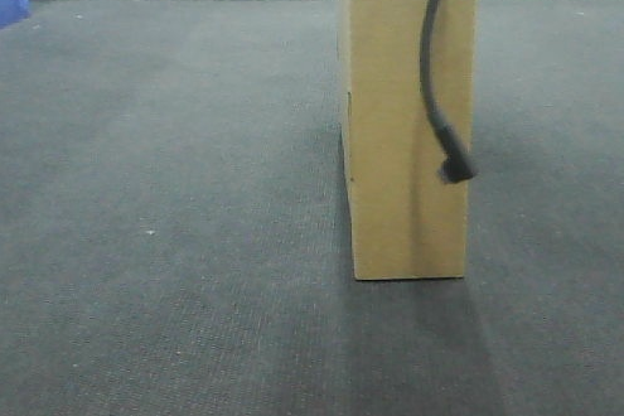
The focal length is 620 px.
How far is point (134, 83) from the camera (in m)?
0.65
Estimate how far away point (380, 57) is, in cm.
26.3
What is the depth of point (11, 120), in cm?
55.1
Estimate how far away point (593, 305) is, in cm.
29.4
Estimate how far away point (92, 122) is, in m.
0.55
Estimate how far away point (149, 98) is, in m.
0.60
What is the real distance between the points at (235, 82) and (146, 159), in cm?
19.8
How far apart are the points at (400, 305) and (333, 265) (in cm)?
4.8
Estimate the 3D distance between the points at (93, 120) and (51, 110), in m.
0.06
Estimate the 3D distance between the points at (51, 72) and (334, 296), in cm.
53.2
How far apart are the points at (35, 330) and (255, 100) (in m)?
0.35
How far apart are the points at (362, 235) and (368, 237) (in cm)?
0.3
